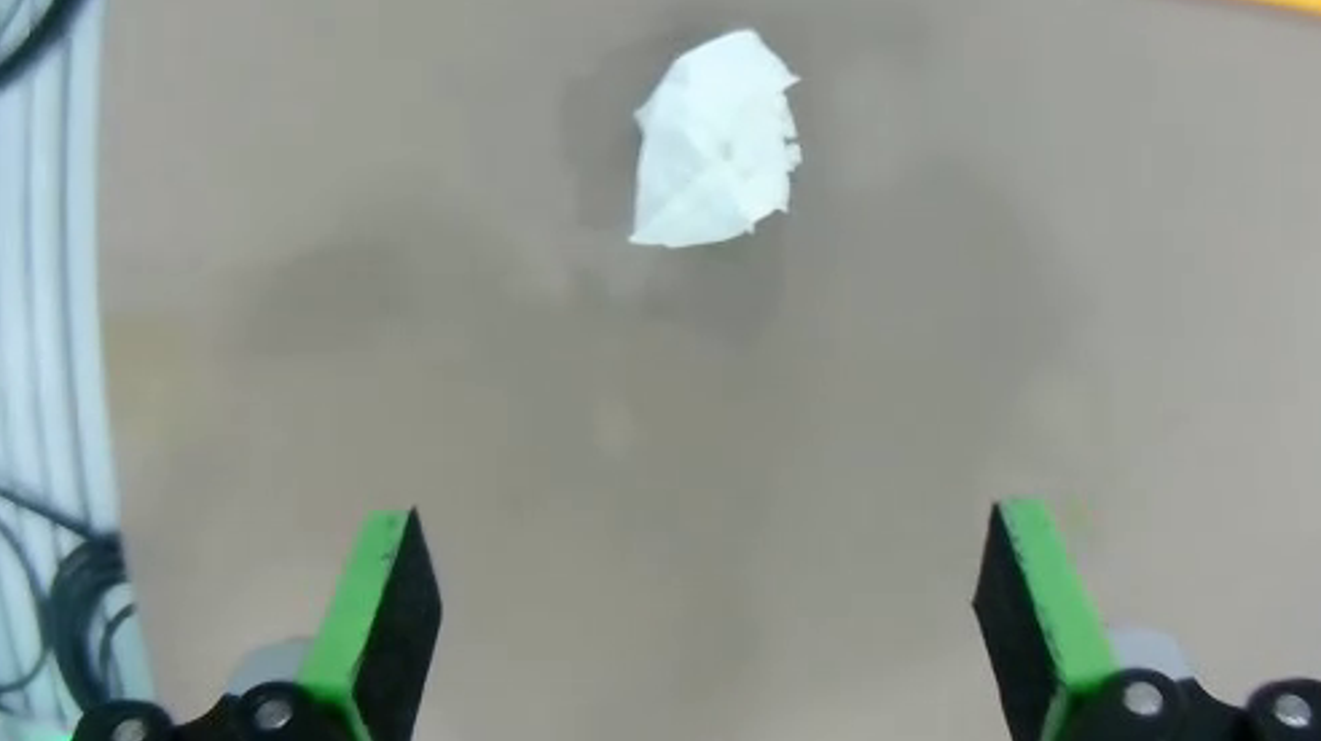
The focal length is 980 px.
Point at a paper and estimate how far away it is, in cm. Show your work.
Pixel: (718, 151)
Edge pixels: (714, 240), (723, 36)
Span in the image = √((723 - 714)² + (240 - 36)²) = 204 px
Physical span ≈ 5.8 cm
Depth = focal length · physical span / span in the image = 980 · 5.8 / 204 = 27.9 cm
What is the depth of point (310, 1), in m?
0.288
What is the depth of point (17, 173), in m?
0.433
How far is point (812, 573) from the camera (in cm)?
30.2
